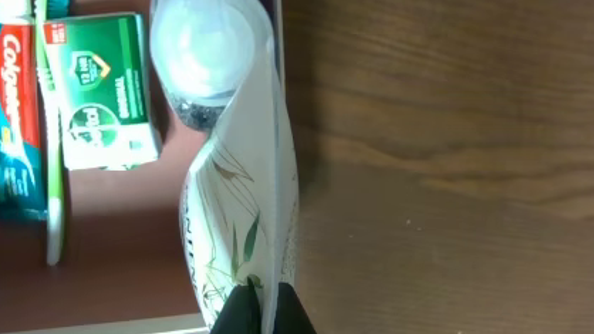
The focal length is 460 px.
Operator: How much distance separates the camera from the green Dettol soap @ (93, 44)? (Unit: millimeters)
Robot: It's 257 millimeters away.
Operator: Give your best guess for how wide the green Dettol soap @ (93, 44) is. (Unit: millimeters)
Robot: 51 millimeters or so.
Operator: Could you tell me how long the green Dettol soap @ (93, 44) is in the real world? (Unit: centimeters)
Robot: Around 8.9 centimeters long.
